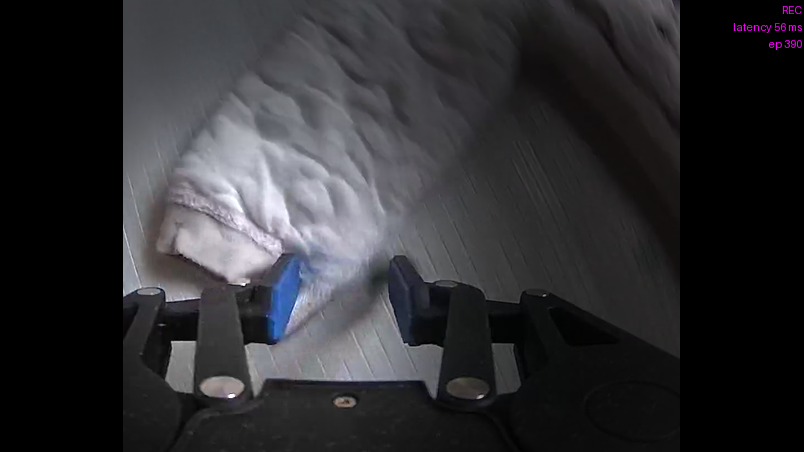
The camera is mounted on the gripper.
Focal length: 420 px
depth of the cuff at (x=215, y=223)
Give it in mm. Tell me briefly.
149 millimeters or so.
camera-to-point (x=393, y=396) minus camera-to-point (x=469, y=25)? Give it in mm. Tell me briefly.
Just about -140 millimeters.
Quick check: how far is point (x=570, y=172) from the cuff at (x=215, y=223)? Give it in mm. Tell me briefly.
About 182 millimeters apart.
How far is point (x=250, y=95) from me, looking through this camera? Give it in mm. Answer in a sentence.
That's 165 millimeters.
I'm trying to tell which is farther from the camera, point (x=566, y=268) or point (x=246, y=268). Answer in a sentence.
It's point (x=566, y=268).
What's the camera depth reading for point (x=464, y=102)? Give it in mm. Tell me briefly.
Estimated at 203 millimeters.
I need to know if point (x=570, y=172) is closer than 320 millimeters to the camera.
yes
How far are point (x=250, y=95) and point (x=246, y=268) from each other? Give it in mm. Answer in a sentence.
They're about 74 millimeters apart.
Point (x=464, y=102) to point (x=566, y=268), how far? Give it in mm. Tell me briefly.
Around 101 millimeters, point to point.
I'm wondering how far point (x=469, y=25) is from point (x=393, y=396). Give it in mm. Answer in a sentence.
It's about 198 millimeters.
